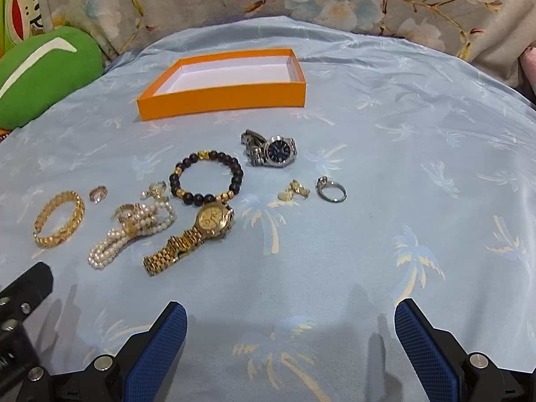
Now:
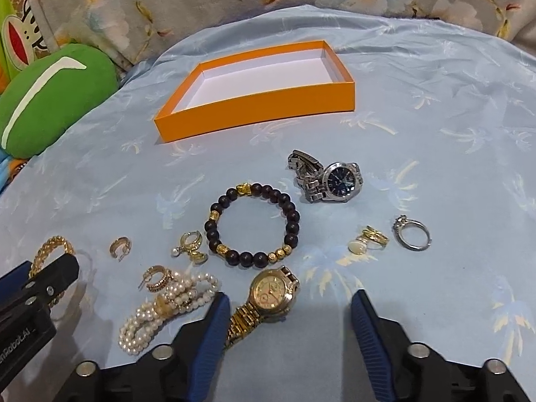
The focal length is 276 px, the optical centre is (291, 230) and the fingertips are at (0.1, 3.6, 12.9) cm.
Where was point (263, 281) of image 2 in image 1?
[207, 210]
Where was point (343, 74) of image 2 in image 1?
[299, 77]
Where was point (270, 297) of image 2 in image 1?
[211, 221]
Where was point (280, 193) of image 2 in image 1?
[230, 157]
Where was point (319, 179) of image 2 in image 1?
[262, 148]
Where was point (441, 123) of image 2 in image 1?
[377, 119]
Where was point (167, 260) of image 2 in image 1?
[137, 201]
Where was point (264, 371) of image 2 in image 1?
[201, 275]
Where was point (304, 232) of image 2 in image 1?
[245, 185]
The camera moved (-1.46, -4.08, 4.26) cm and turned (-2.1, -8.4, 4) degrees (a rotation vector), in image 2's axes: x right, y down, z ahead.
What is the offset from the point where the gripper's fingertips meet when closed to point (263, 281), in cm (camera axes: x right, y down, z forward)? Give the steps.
In image 1: (207, 210)
Lens distortion: small
Corrected for the turn = (207, 210) rotated by (2.1, 8.4, -4) degrees = (248, 205)
Parallax in y = 205 - 281 = -76 px
Pixels from centre = 205 - 230 = -25 px
Depth = (focal length · move down - pixels from centre · move ahead) / parallax = (276 · (-4.08) - (-25) · 4.26) / (-76) = (-1126.08 - (-106.5)) / (-76) = -1019.58 / (-76) = 13.4 cm
Right of the camera = (x - centre x) · depth / focal length = (263 - 291) · 13.4 / 276 = -1.4 cm
Down from the camera = (y - centre y) · depth / focal length = (281 - 230) · 13.4 / 276 = 2.5 cm
Offset = (right, down, depth) - fingertips = (-1.4, 2.5, 13.4) - (0.1, 3.6, 12.9) = (-1.5, -1.1, 0.5) cm
Is that point where the fingertips would close? maybe
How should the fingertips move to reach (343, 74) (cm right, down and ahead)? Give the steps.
In image 1: (299, 77)
Lens distortion: too large to triangulate
Estimated depth ≈ 26.8 cm
Right of the camera ≈ 5.8 cm
Down from the camera ≈ -17.4 cm
Offset = (right, down, depth) - fingertips = (5.8, -17.4, 26.8) - (0.1, 3.6, 12.9) = (5.7, -21.0, 13.9) cm
Is that point where the fingertips would close? no
